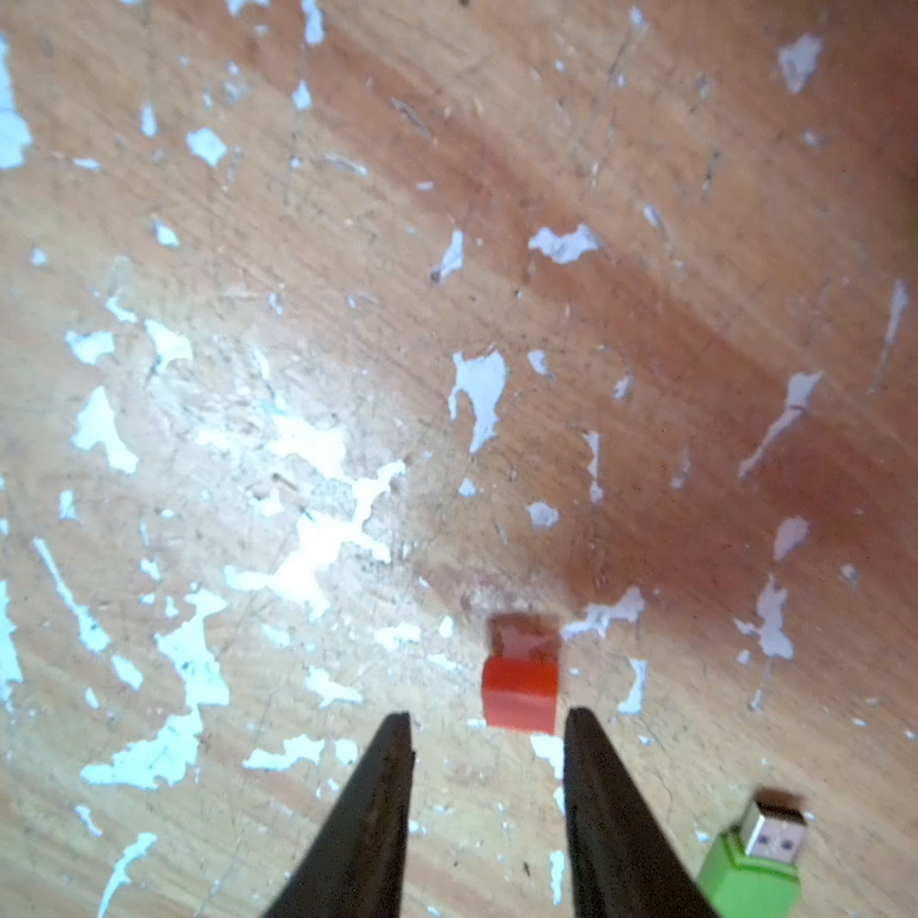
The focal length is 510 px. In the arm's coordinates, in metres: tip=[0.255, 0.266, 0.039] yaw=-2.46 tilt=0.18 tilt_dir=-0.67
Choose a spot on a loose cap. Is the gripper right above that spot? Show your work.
Loose cap: pixel (518, 683)
Spot straight below the gripper: (496, 678)
Offset right in the image ≈ 0.005 m
Offset up in the image ≈ -0.002 m
Image right, in the arm's axes = (cos(yaw), sin(yaw)) = (cos(-2.46), sin(-2.46)) = (-0.777, -0.630)
Image up, in the arm's axes = (-sin(yaw), cos(yaw)) = (0.630, -0.777)
Move = offset right × image right + offset up × image up = 0.005 × (-0.777, -0.630) + (-0.002) × (0.630, -0.777) = (-0.005, -0.002) m
Target = tip + move = (0.255, 0.266) + (-0.005, -0.002) = (0.250, 0.264) m
Distance to move = √((-0.005)² + (-0.002)²) = 0.005 m
Lined up (within 0.02 m)? 0.005 < 0.02, so yes
